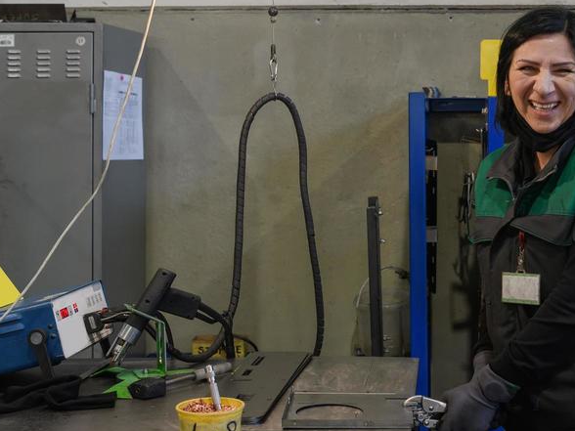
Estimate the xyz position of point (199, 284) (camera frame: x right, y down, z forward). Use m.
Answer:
(-0.34, 0.27, 3.69)

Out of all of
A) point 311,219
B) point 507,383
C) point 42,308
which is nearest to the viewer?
point 507,383

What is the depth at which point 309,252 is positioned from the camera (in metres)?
3.36

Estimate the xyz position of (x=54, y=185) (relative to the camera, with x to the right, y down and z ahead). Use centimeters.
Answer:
(-80, -12, 325)

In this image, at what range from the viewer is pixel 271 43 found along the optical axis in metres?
3.52

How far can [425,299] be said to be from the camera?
288 centimetres

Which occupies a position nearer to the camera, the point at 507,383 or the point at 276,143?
the point at 507,383

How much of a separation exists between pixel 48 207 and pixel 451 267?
1474 mm

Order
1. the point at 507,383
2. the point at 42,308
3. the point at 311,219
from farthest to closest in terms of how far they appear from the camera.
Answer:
the point at 311,219 > the point at 42,308 > the point at 507,383

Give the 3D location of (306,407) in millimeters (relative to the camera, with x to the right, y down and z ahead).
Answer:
(47, 408, 1937)

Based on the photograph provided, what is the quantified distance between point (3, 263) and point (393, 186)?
145 centimetres

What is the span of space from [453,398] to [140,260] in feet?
6.70

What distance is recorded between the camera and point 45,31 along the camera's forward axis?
3213 millimetres

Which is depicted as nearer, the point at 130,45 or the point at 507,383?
the point at 507,383

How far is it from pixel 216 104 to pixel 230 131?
0.12 meters

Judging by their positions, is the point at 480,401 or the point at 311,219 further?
the point at 311,219

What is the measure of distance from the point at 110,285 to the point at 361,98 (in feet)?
3.87

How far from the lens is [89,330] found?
90.0 inches

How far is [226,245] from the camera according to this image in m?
3.65

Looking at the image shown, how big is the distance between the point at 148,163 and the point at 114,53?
1.74 ft

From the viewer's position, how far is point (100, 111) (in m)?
3.22

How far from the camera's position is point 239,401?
182 centimetres

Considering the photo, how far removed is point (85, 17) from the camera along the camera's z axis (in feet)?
12.0
